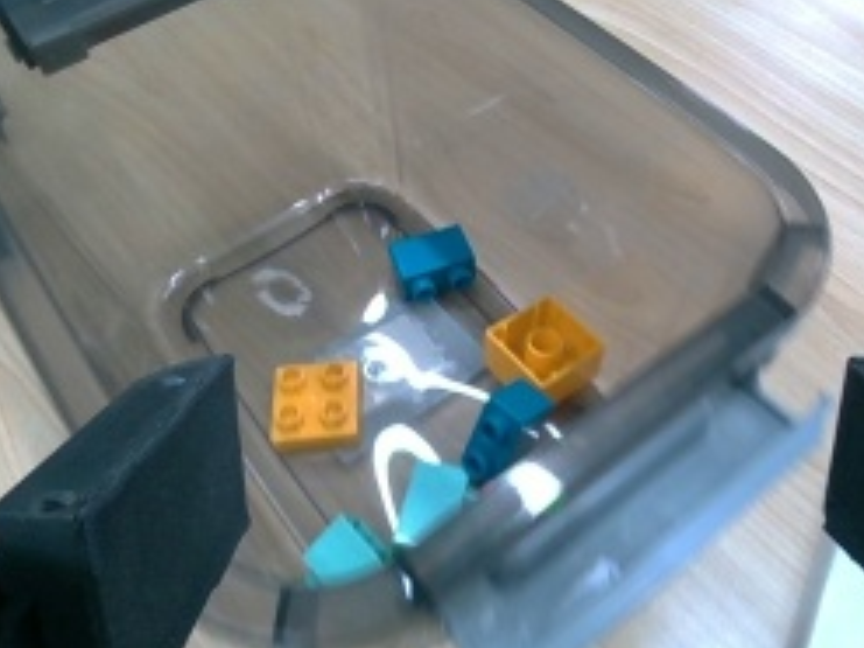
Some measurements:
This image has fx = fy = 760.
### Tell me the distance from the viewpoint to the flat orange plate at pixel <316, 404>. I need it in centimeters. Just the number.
28.1

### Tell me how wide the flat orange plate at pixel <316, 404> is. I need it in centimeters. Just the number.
3.3

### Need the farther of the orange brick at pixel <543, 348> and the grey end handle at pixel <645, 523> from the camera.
orange brick

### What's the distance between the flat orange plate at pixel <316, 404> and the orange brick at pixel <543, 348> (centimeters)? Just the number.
8.7

